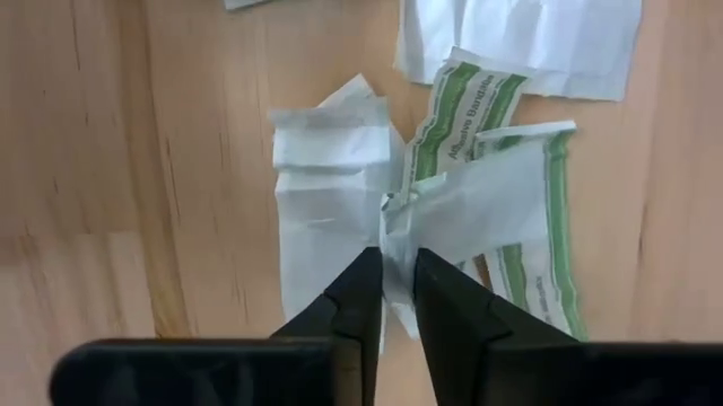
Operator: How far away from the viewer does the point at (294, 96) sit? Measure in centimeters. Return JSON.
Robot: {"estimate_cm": 11.1}
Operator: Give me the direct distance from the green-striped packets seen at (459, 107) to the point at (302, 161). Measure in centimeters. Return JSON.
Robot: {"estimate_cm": 5.0}
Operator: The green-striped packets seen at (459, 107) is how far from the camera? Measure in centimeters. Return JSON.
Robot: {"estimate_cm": 11.1}
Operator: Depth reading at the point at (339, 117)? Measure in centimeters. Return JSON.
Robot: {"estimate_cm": 10.9}
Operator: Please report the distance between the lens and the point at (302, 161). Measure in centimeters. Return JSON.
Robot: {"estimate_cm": 10.9}
